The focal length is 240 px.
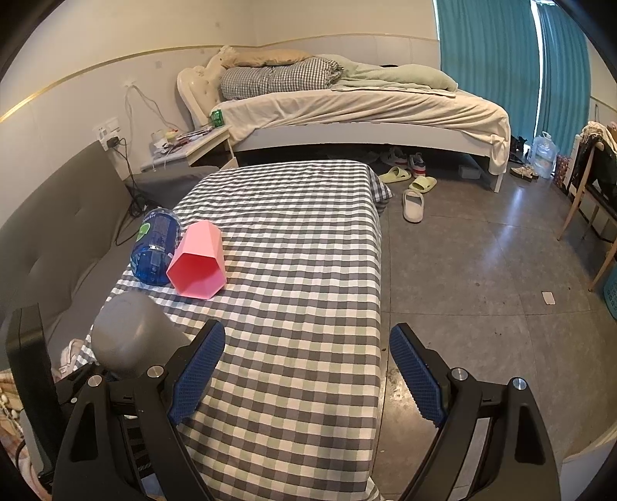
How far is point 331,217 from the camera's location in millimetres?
344

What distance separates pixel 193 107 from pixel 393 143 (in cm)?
133.5

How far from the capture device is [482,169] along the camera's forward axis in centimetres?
131.0

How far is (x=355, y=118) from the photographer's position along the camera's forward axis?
3.907ft

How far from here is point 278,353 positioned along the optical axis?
0.676 ft

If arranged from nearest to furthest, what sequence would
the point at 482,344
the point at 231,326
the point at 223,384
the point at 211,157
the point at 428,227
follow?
the point at 223,384 < the point at 231,326 < the point at 482,344 < the point at 428,227 < the point at 211,157

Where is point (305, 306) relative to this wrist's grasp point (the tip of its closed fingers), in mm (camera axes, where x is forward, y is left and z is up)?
(112, 4, -13)

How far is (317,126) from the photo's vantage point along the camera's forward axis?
1.262 metres

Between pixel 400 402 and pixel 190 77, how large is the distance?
206.4 centimetres

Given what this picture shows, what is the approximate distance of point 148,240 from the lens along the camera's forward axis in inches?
10.27

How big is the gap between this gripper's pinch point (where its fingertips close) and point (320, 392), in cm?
8.8

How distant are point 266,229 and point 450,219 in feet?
3.660

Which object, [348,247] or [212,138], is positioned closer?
[348,247]

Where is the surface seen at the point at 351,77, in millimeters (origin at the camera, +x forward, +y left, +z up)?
(1436, -337, 1414)

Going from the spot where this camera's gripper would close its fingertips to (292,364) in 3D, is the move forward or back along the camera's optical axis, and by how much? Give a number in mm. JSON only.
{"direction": "forward", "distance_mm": 68}

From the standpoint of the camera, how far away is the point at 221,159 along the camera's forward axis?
134.9cm

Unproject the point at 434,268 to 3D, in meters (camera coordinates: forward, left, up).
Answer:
(0.887, -0.523, -0.039)

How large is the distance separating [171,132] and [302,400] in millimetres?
1561

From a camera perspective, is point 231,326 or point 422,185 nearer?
point 231,326

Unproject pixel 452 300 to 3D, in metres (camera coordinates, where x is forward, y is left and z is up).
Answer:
(0.768, -0.542, -0.155)

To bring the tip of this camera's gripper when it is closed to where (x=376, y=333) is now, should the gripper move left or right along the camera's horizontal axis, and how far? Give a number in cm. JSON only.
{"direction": "right", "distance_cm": 6.2}

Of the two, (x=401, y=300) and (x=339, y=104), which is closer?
(x=401, y=300)

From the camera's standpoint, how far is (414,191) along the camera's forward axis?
1.229 metres

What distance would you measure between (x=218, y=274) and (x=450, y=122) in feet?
4.753

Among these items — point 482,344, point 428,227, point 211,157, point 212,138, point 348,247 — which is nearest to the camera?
point 348,247

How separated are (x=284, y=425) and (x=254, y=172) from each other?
1.622 feet

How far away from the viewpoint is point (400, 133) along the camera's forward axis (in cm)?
118.0
